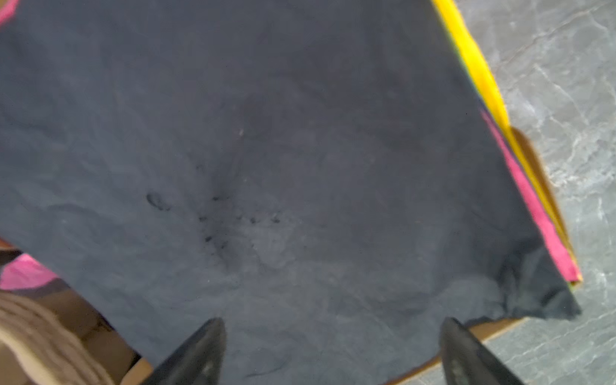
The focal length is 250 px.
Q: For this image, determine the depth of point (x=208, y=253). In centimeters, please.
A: Roughly 11.4 cm.
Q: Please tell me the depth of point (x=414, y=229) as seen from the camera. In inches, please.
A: Roughly 3.7 in.
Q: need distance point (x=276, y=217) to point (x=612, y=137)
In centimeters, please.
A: Roughly 17.8 cm.
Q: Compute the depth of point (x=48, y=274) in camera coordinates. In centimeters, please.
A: Roughly 12.8 cm.
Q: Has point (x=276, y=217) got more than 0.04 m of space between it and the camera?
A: Yes.
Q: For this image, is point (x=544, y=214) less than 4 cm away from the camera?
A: No.
